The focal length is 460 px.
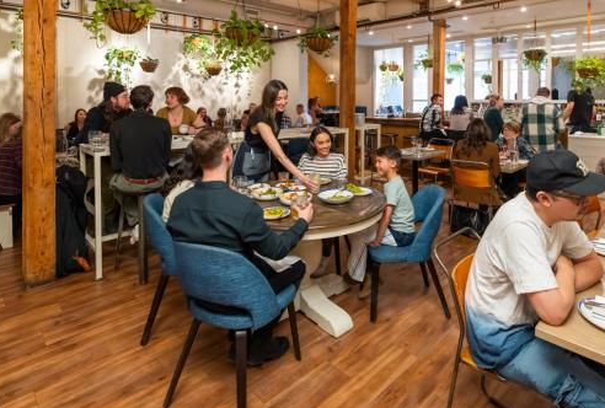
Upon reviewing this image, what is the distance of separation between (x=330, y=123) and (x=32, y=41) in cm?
785

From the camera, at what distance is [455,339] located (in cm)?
283

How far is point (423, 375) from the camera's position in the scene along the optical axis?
2481 mm

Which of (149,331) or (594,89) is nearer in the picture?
(149,331)

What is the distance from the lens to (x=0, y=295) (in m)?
3.66

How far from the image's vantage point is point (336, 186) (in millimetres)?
3476

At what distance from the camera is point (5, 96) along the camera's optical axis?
772cm

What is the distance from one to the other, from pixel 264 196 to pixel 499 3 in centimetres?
640

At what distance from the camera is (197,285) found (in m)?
1.99

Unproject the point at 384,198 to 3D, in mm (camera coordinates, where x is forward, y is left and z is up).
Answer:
(3097, -560, 39)

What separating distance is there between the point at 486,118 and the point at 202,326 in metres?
5.51

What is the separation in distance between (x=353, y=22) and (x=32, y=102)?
445 cm

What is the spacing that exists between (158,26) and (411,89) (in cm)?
718

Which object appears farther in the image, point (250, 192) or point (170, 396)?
point (250, 192)

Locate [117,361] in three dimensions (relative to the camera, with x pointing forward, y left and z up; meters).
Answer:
(2.72, 1.06, -0.91)

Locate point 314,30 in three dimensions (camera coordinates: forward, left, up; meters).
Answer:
(6.02, -0.16, 2.30)

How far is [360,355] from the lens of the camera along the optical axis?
270 centimetres

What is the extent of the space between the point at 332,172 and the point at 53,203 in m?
2.28

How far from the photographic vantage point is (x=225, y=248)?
1.98 m

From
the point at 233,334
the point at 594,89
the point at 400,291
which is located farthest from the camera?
the point at 594,89

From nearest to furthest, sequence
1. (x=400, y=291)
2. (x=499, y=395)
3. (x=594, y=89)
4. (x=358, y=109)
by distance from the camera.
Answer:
1. (x=499, y=395)
2. (x=400, y=291)
3. (x=594, y=89)
4. (x=358, y=109)

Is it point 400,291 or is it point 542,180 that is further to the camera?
point 400,291

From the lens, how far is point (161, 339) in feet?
9.66
